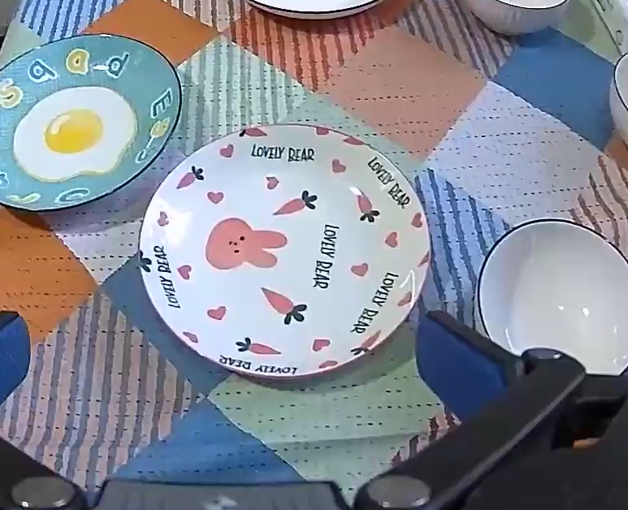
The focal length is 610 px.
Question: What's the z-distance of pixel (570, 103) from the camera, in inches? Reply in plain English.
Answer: Pixel (570, 103) sits 21.2 inches from the camera.

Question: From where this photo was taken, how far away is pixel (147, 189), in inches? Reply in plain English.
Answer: From the lens, pixel (147, 189) is about 19.0 inches away.

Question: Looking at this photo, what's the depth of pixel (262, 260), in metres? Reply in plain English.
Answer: From the viewpoint of this photo, pixel (262, 260) is 0.445 metres away.

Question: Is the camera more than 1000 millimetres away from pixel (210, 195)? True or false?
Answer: False.

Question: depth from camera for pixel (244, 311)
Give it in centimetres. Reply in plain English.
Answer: The distance between the lens and pixel (244, 311) is 42.5 centimetres.

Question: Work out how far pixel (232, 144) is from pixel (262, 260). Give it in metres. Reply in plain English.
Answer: The Euclidean distance from pixel (232, 144) to pixel (262, 260) measures 0.099 metres.

